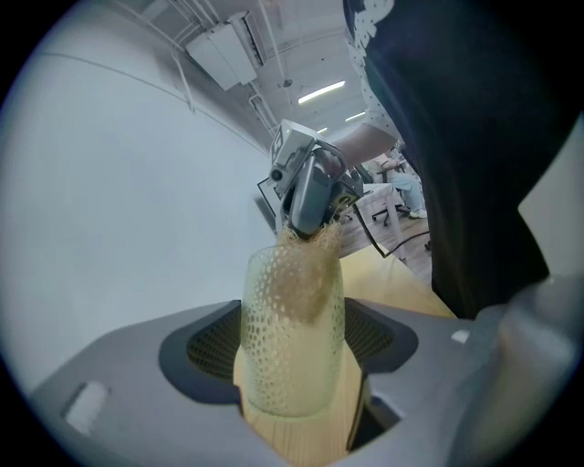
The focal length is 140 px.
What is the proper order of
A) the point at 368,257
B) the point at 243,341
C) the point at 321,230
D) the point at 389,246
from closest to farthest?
the point at 243,341 → the point at 321,230 → the point at 368,257 → the point at 389,246

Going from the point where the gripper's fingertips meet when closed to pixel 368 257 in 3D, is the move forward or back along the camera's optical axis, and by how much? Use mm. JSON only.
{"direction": "forward", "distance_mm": 306}

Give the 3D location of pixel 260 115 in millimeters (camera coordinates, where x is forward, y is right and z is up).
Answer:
(2023, -564, 2135)

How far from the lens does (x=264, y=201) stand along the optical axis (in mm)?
1426

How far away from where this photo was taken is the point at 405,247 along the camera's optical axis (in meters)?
1.27

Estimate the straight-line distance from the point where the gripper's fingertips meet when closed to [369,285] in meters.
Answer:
0.29

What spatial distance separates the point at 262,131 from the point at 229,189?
3310mm

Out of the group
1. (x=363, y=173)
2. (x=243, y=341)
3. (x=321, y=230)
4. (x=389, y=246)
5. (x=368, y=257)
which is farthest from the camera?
(x=363, y=173)

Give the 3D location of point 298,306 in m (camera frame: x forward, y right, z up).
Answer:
(0.071, 0.004, -0.042)

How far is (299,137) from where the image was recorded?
161 mm

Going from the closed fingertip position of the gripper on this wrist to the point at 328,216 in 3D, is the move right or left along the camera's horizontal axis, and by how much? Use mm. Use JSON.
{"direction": "right", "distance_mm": 48}

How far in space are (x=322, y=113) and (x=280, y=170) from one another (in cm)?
503.8

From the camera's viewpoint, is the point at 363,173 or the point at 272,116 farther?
the point at 272,116

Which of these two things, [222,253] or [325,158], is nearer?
[325,158]

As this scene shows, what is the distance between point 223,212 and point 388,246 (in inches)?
66.74

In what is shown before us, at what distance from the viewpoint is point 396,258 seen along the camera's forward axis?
0.34 metres

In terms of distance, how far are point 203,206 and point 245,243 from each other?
0.32 metres

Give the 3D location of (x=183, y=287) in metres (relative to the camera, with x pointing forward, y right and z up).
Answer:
(0.359, -0.347, -0.179)

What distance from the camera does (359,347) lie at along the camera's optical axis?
0.204 feet

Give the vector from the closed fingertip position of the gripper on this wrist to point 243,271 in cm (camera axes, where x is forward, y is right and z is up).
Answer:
(55.8, -25.6, -14.6)

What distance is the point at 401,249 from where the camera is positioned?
45.86 inches

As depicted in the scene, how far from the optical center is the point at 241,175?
115.8 centimetres

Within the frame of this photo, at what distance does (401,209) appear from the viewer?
1.81 m

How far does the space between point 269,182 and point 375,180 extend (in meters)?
1.56

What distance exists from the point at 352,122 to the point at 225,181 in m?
5.06

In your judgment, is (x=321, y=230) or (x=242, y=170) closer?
(x=321, y=230)

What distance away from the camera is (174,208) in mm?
436
